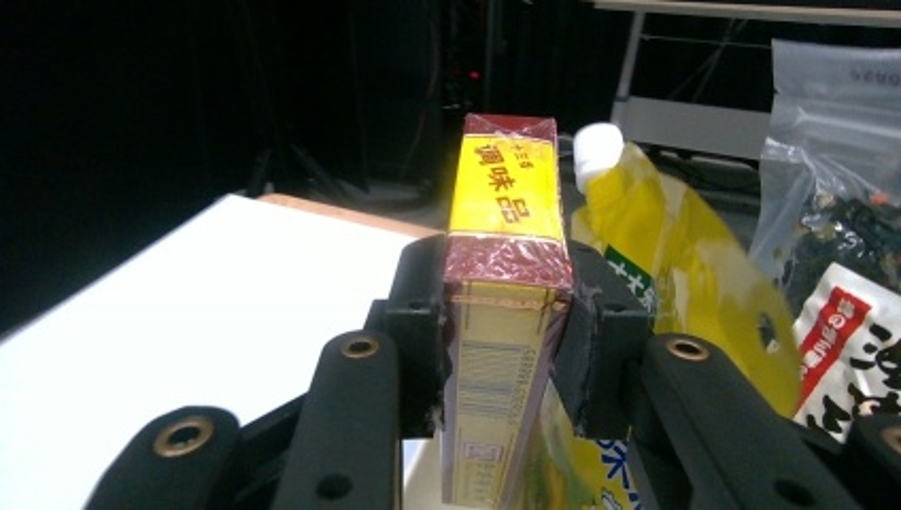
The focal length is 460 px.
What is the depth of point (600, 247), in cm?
15.9
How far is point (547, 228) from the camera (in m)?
0.091
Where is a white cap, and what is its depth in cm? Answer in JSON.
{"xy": [598, 143], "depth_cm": 17.7}
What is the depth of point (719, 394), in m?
0.060
